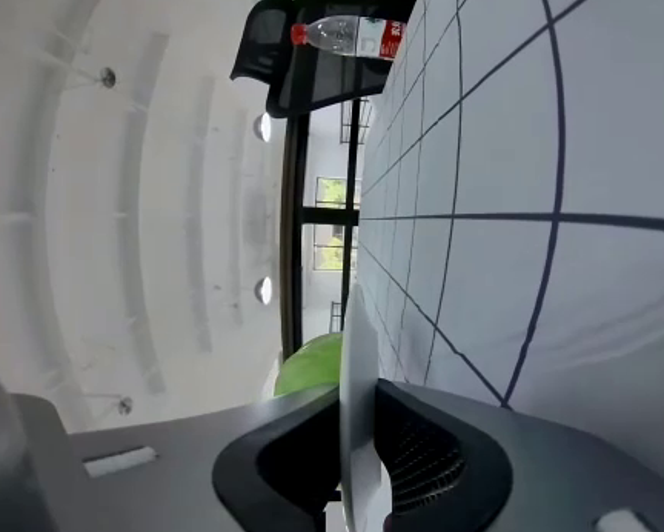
Prompt: How much larger is the depth of the surface at [421, 297] than that of the surface at [503, 123]?
A: 38.6 cm
B: 19.0 cm
C: 9.3 cm
Response: C: 9.3 cm

Prompt: If I'm looking through this camera, how far away is the surface at [515, 71]?
A: 5.7 cm
B: 3.1 cm
C: 10.6 cm
Response: A: 5.7 cm

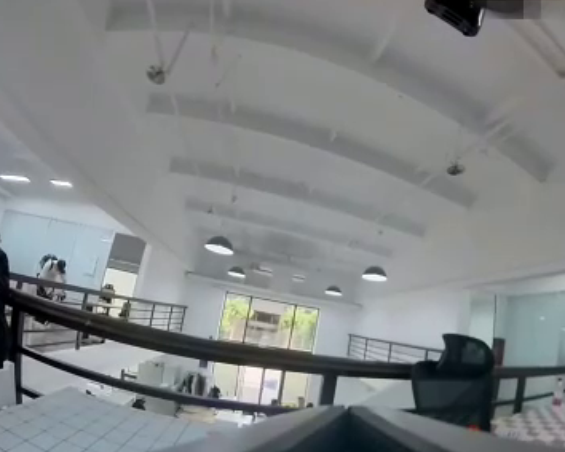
Prompt: If I'm looking through this camera, how far away is the surface at [297, 398]?
A: 765.7 cm
B: 453.8 cm
Response: B: 453.8 cm

